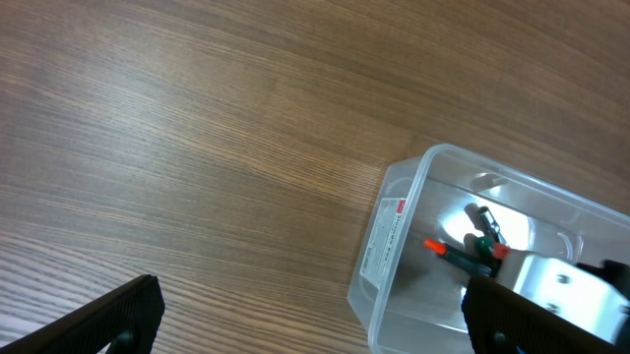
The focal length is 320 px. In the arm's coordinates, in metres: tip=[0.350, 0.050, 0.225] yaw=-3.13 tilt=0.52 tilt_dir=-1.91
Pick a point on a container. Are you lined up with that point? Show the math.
Container: pixel (408, 286)
Going straight down, the gripper lands at: (269, 217)
Gap right in the image ≈ 0.157 m
Gap up in the image ≈ -0.080 m
Image right, in the arm's axes = (cos(yaw), sin(yaw)) = (cos(-3.13), sin(-3.13)) = (-1.000, -0.012)
Image up, in the arm's axes = (-sin(yaw), cos(yaw)) = (0.012, -1.000)
Move = gap right · image right + gap up · image up = 0.157 · (-1.000, -0.012) + (-0.080) · (0.012, -1.000) = (-0.158, 0.078) m
Goal = tip + move = (0.350, 0.050) + (-0.158, 0.078) = (0.192, 0.128) m
Length of the move = √((-0.158)² + 0.078²) = 0.176 m
Lined up (within 0.02 m)? 0.176 ≥ 0.02, so no
